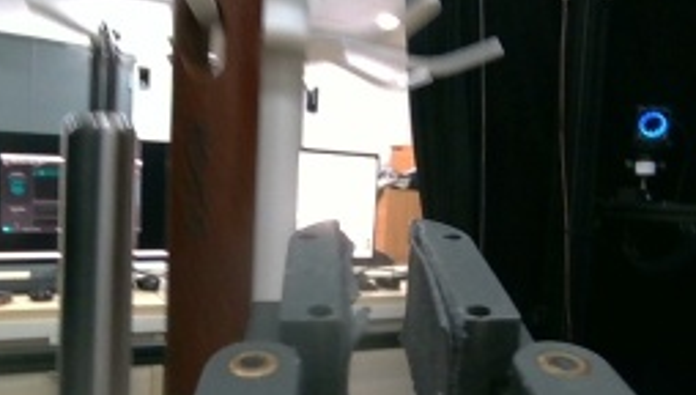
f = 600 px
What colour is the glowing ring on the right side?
Blue
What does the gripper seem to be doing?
Possibly reaching towards a rack with white hooks
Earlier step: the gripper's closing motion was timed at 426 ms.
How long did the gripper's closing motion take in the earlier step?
The closing motion took 426 ms.
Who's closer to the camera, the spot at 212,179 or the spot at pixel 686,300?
the spot at 212,179
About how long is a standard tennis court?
About 24 metres
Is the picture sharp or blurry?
It is rather blurry, with soft detail throughout.
